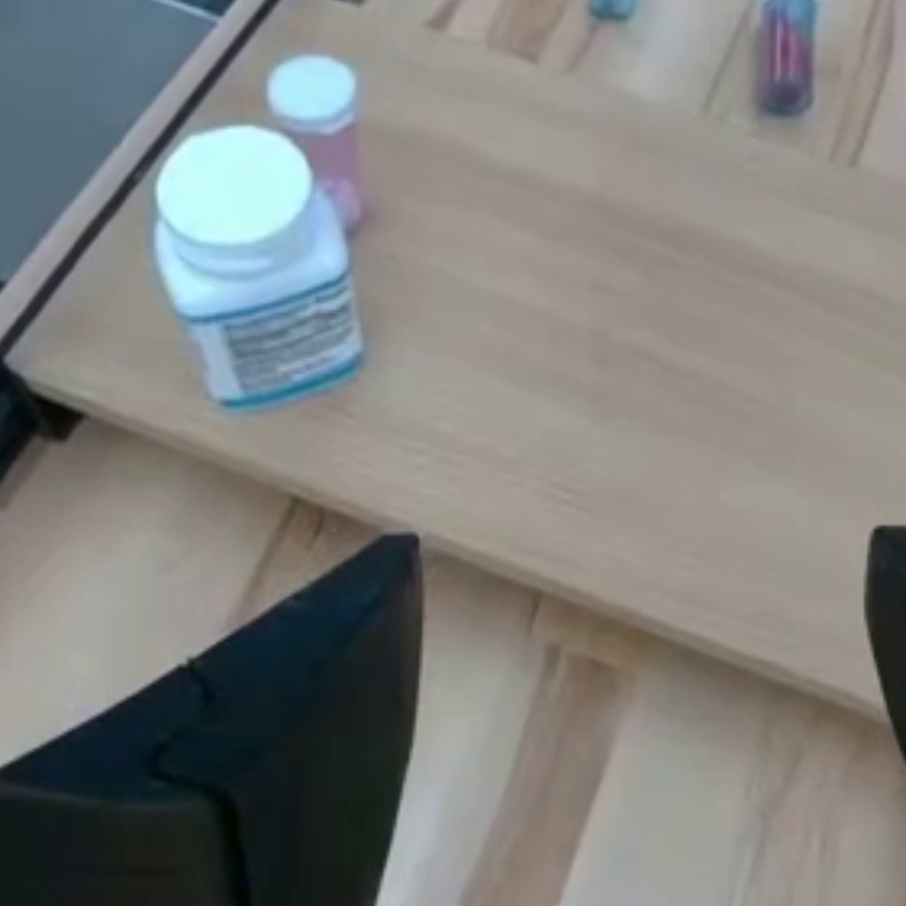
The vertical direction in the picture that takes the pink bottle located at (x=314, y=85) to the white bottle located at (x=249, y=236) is down.
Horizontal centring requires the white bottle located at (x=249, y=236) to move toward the right.
